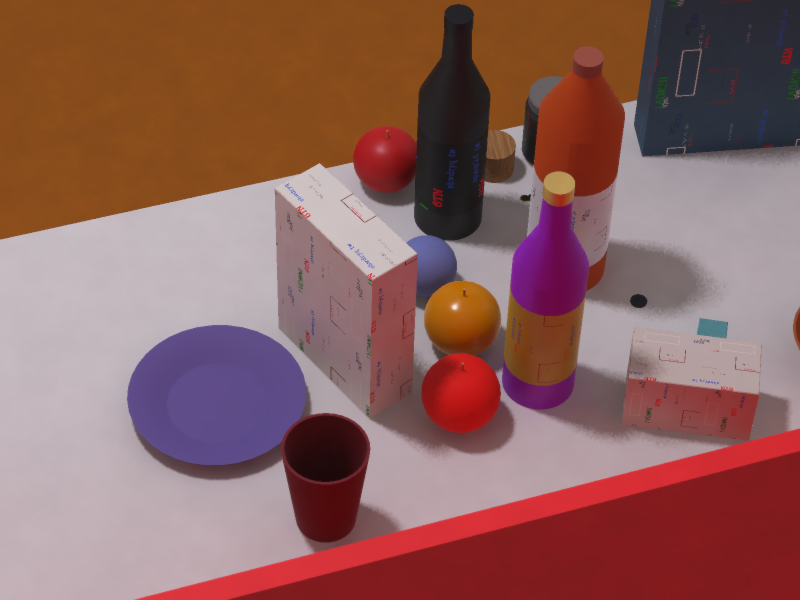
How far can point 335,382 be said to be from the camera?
2.38 m

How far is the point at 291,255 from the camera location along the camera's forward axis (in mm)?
2319

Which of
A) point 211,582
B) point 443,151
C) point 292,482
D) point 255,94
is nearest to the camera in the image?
point 211,582

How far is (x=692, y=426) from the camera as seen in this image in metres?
2.35

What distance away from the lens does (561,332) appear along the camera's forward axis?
2283 mm

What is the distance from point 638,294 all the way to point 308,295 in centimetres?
38.1

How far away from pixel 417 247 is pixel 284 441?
330 mm

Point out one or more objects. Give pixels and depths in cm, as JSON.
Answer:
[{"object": "box", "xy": [345, 289], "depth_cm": 225.4}, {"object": "plate", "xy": [216, 394], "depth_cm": 237.2}]

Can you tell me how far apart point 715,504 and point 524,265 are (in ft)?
1.70

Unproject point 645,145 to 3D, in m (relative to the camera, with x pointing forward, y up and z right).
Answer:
(2.603, 0.176, 0.280)

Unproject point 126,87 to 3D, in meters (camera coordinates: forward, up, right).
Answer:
(3.855, 0.359, -0.462)

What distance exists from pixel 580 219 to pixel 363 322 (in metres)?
0.28

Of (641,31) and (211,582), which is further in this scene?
(641,31)

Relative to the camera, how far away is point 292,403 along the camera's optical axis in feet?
7.72

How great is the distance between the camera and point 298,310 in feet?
7.78

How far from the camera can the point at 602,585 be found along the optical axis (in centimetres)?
180.6

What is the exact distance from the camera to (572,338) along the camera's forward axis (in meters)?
2.30

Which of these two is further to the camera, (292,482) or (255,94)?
(255,94)
